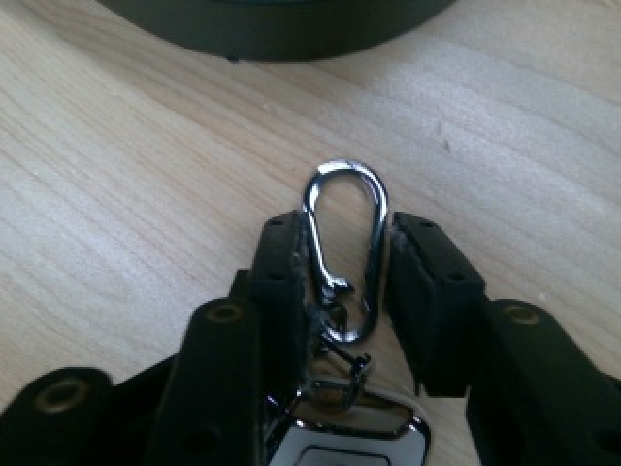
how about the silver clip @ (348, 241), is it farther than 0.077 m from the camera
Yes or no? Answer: yes
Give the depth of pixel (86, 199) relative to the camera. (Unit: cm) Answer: 11.1 cm
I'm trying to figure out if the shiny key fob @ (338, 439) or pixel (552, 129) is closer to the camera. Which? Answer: the shiny key fob @ (338, 439)
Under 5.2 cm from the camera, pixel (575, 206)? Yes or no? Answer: no
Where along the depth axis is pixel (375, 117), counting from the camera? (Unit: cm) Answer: 11.0 cm
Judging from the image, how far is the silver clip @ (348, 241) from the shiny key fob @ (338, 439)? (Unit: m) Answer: 0.046 m
